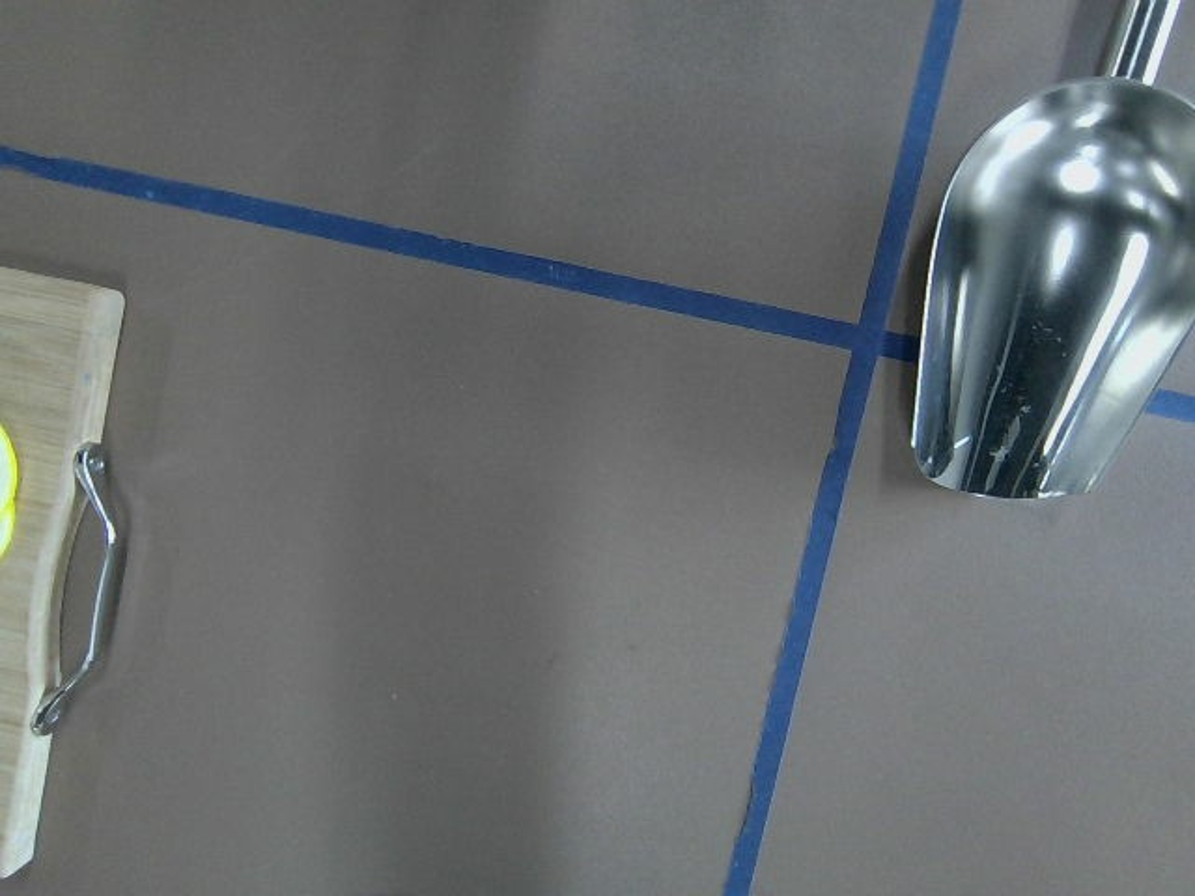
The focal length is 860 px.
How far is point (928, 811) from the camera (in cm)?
34.3
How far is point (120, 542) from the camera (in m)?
0.349
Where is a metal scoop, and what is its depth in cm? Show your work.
Position in the image: (1059, 297)
Edges: (1039, 497), (1085, 79)
Size in pixels = √((1085 − 1039)² + (497 − 79)²) = 421 px
Actual size ≈ 14.4 cm
Distance = focal length × actual size / size in pixels = 860 × 14.4 / 421 = 29.4 cm
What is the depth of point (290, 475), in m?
0.346
